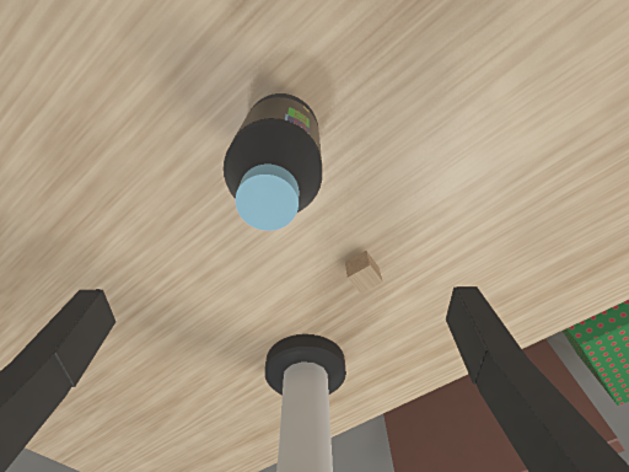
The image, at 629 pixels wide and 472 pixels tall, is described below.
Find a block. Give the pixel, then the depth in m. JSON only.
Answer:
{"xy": [363, 272], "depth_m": 0.319}

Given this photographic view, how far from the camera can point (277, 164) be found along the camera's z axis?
18.0cm

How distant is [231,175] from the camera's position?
0.637ft

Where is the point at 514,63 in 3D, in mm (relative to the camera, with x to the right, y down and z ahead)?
(140, -121, 254)

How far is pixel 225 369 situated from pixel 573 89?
0.42m

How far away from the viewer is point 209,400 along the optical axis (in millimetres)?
448

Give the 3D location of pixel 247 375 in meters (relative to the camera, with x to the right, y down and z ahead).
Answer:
(-0.078, 0.163, 0.425)

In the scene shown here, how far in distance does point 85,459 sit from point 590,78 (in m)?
0.72

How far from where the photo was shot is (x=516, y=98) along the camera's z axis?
26.7 cm

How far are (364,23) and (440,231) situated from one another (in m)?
0.18

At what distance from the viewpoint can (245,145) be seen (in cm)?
18.8

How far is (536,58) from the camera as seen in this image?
0.25 metres

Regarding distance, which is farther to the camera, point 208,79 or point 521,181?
point 521,181

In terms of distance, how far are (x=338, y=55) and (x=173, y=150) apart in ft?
0.47

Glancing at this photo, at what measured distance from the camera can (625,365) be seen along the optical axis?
1170 mm

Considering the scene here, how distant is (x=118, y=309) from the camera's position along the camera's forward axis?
36.8 centimetres

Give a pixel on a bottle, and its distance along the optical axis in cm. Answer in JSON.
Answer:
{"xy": [274, 162], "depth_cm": 18.0}

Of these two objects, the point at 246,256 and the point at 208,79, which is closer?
the point at 208,79

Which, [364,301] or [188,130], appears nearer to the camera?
[188,130]
